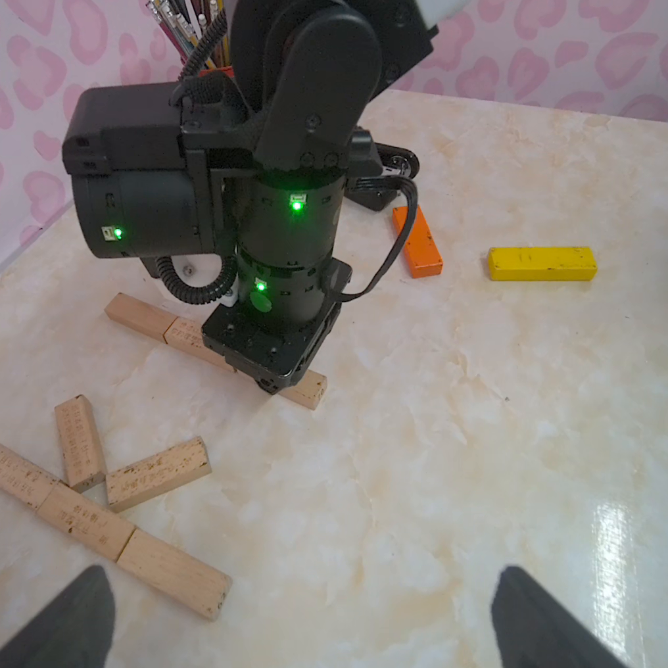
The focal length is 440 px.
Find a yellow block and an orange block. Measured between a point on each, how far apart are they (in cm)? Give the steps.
Yellow block: at (515, 262), depth ≈ 41.0 cm
Orange block: at (423, 256), depth ≈ 42.8 cm
Offset across the image ≈ 8.1 cm
Depth offset = 42.8 - 41.0 = 1.8 cm
Straight-line distance = sqrt(offset across the image^2 + depth offset^2) = sqrt(8.1^2 + 1.8^2) = 8.3 cm
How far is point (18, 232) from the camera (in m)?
0.539
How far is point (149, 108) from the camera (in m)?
0.187
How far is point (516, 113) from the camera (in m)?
0.584
